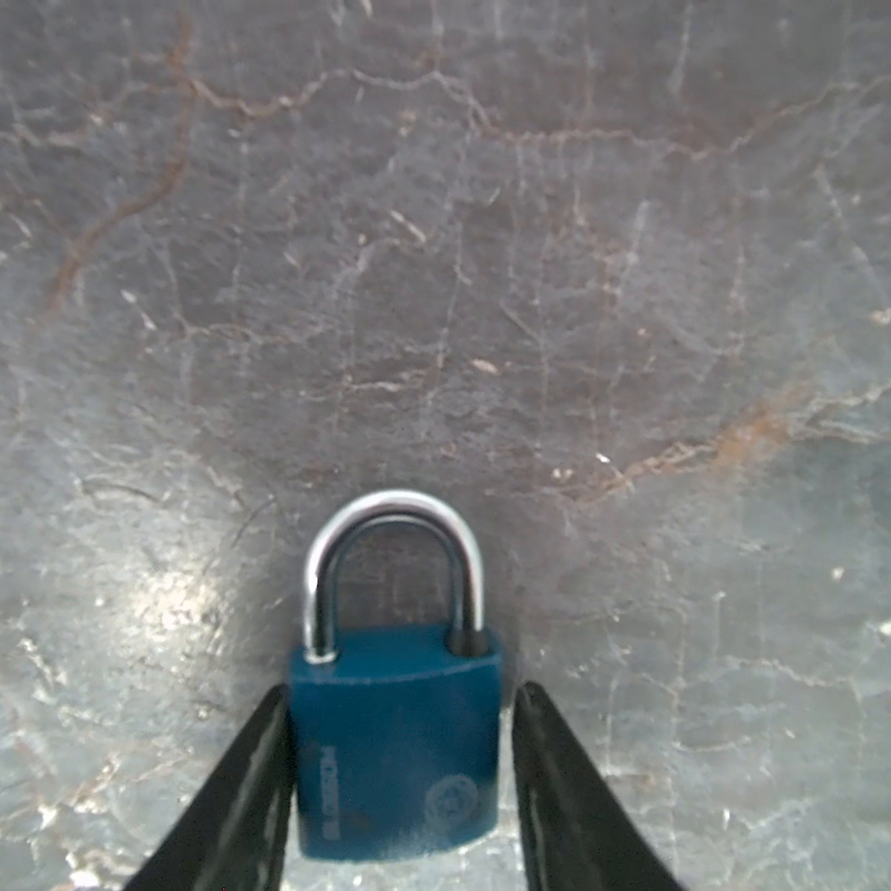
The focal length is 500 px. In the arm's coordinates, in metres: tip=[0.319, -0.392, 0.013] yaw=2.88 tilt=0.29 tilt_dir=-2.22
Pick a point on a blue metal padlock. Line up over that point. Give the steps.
Blue metal padlock: pixel (394, 697)
Where the gripper would land: (396, 718)
Error right in the picture ≈ -0.001 m
Error up in the picture ≈ 0.012 m
Picture right, in the arm's axes = (cos(yaw), sin(yaw)) = (cos(2.88), sin(2.88)) = (-0.966, 0.259)
Picture up, in the arm's axes = (-sin(yaw), cos(yaw)) = (-0.259, -0.966)
Move = error right × picture right + error up × picture up = -0.001 × (-0.966, 0.259) + 0.012 × (-0.259, -0.966) = (-0.002, -0.012) m
Goal = tip + move = (0.319, -0.392) + (-0.002, -0.012) = (0.317, -0.404) m
Length of the move = √((-0.002)² + (-0.012)²) = 0.012 m
Lined up before the move (within 0.02 m)? 0.012 < 0.02, so yes
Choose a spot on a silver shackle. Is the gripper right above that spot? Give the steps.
Silver shackle: pixel (394, 506)
Where the gripper would land: (396, 718)
Error right in the picture ≈ 0.000 m
Error up in the picture ≈ 0.038 m
Picture right, in the arm's axes = (cos(yaw), sin(yaw)) = (cos(2.88), sin(2.88)) = (-0.966, 0.259)
Picture up, in the arm's axes = (-sin(yaw), cos(yaw)) = (-0.259, -0.966)
Move = error right × picture right + error up × picture up = 0.000 × (-0.966, 0.259) + 0.038 × (-0.259, -0.966) = (-0.010, -0.037) m
Goal = tip + move = (0.319, -0.392) + (-0.010, -0.037) = (0.309, -0.429) m
Length of the move = √((-0.010)² + (-0.037)²) = 0.038 m
Lined up (within 0.02 m)? 0.038 ≥ 0.02, so no
